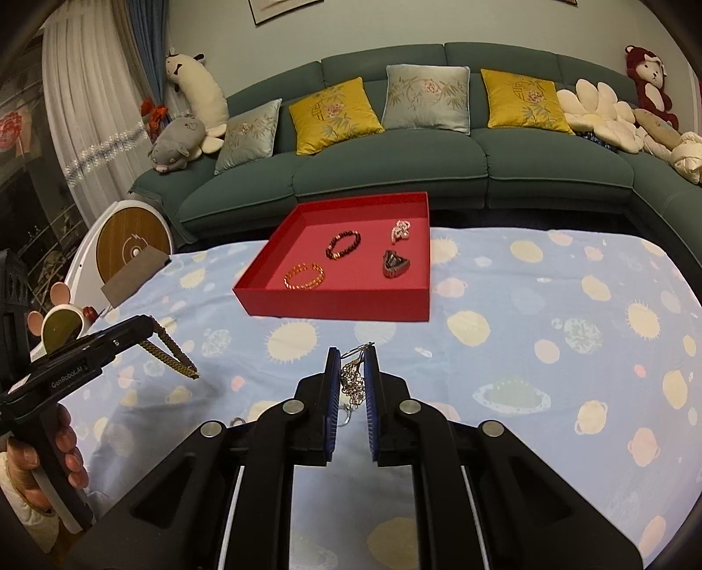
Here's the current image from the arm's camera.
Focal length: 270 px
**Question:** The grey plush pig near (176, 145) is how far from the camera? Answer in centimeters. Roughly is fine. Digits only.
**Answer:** 105

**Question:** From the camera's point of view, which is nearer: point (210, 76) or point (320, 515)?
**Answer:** point (320, 515)

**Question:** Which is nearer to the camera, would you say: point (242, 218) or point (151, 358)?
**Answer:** point (151, 358)

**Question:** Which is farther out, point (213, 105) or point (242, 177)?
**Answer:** point (213, 105)

